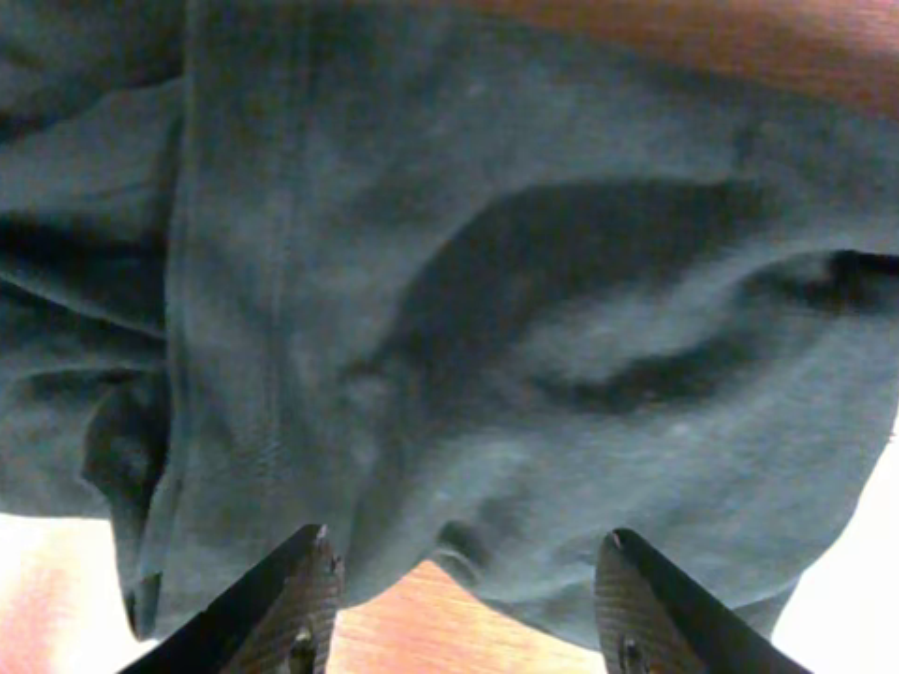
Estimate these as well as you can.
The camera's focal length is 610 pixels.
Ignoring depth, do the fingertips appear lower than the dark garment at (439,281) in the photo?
Yes
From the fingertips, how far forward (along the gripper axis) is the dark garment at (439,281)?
7.7 centimeters
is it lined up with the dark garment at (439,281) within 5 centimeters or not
Yes
